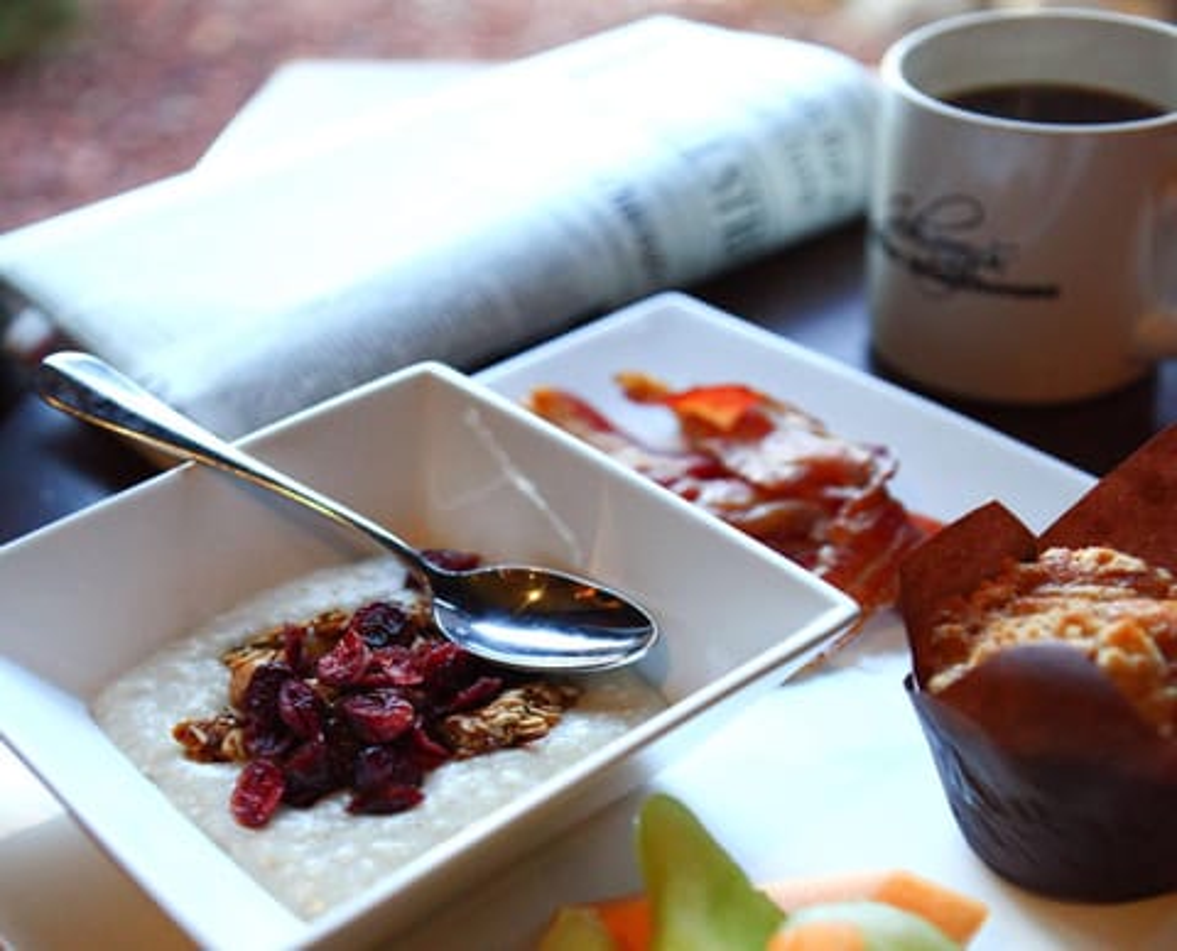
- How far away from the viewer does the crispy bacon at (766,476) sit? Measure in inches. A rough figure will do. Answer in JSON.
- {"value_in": 24}
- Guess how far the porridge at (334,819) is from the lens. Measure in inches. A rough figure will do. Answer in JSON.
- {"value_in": 20}
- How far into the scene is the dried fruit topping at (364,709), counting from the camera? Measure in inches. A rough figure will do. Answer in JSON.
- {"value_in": 20}
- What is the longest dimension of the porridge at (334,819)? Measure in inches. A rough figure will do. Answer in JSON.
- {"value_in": 5}
